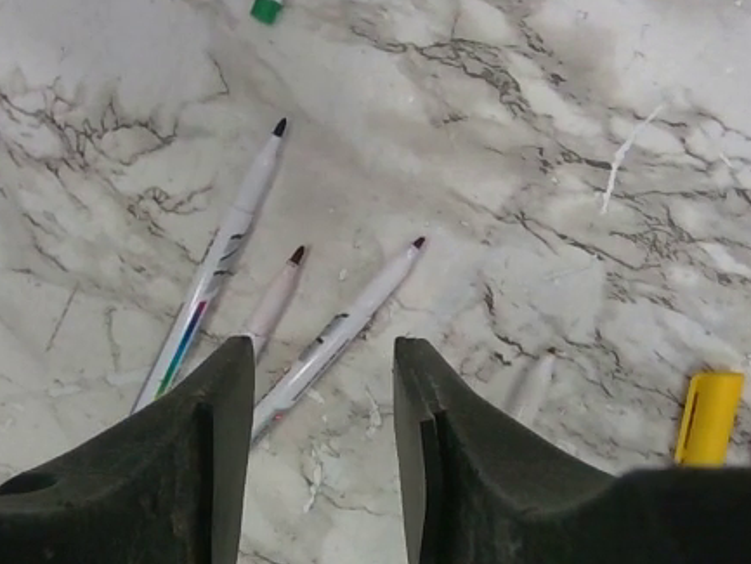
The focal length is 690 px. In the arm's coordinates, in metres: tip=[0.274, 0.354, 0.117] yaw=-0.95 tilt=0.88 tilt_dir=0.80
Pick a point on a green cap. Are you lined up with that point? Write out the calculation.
Green cap: pixel (266, 9)
Going straight down, the gripper lands at: (388, 312)
Error right in the picture ≈ -0.040 m
Error up in the picture ≈ 0.106 m
Picture right, in the arm's axes = (cos(yaw), sin(yaw)) = (cos(-0.95), sin(-0.95)) = (0.582, -0.813)
Picture up, in the arm's axes = (-sin(yaw), cos(yaw)) = (0.813, 0.582)
Move = error right × picture right + error up × picture up = -0.040 × (0.582, -0.813) + 0.106 × (0.813, 0.582) = (0.063, 0.094) m
Goal = tip + move = (0.274, 0.354) + (0.063, 0.094) = (0.337, 0.448) m
Length of the move = √(0.063² + 0.094²) = 0.113 m
Lined up (within 0.02 m)? 0.113 ≥ 0.02, so no
